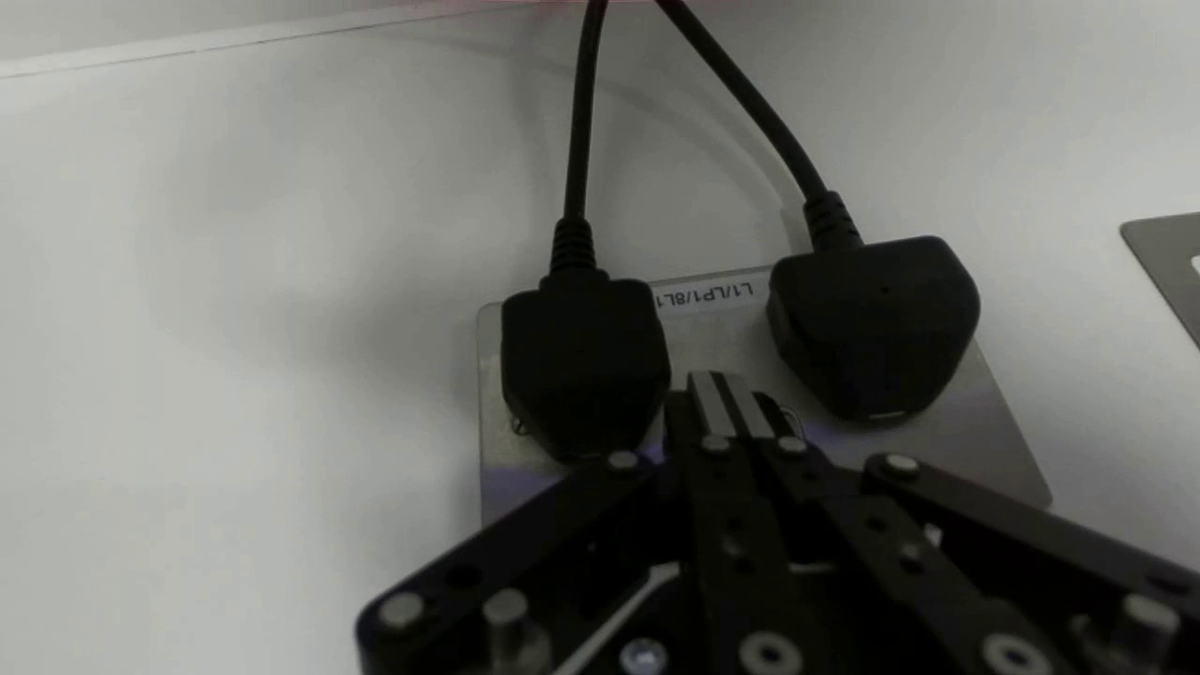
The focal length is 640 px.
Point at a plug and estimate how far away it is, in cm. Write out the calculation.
Pixel: (585, 362)
Edge pixels: (514, 414), (648, 286)
Span in the image = √((648 - 514)² + (414 - 286)²) = 185 px
Actual span ≈ 5.2 cm
Distance = focal length × actual span / span in the image = 640 × 5.2 / 185 = 18.0 cm
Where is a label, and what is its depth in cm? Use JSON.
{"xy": [739, 289], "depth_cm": 20.4}
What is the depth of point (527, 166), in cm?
24.2
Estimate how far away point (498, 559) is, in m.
0.094
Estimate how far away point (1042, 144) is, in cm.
22.4
